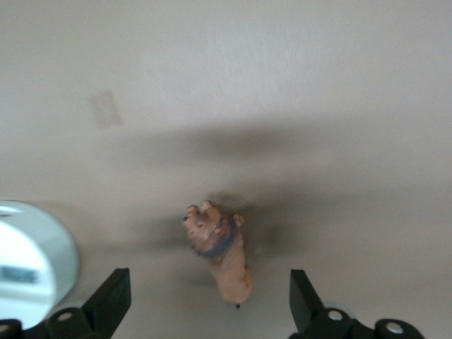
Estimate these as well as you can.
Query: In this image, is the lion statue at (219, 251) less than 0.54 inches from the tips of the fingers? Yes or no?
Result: no
